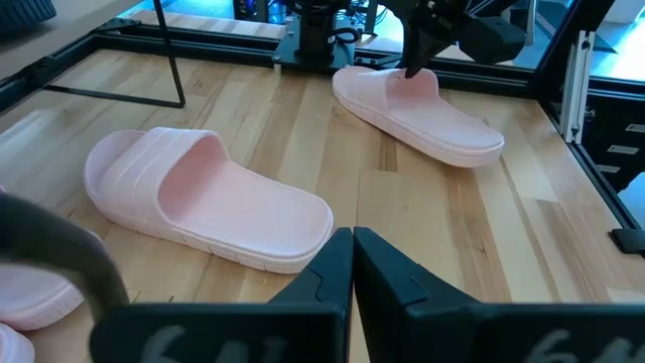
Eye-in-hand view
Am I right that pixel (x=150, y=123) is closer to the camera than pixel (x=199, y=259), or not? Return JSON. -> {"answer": false}
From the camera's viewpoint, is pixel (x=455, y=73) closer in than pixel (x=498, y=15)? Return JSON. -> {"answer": false}
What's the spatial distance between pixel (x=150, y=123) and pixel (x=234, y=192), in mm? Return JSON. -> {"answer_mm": 181}
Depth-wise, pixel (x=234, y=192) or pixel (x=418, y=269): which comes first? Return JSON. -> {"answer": "pixel (x=418, y=269)"}
